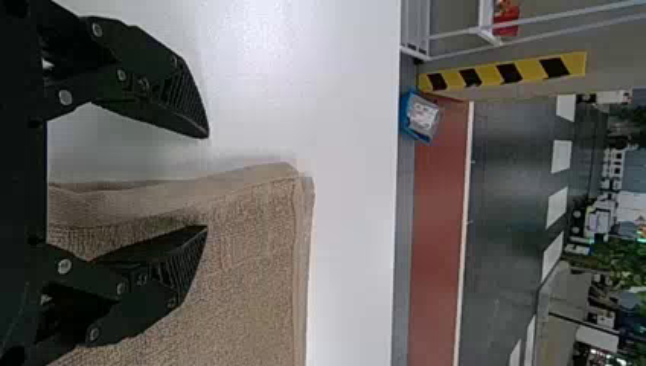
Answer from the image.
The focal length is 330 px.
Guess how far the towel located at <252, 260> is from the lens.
233 millimeters

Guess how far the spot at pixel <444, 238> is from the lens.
2518 millimeters

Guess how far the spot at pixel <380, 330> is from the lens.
366 millimeters

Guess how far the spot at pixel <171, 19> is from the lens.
179 millimeters

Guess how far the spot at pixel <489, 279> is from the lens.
3411 millimeters

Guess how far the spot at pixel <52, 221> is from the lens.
151 millimeters

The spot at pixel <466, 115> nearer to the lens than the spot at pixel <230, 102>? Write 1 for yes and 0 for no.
0

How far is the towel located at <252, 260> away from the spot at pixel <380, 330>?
207 millimeters

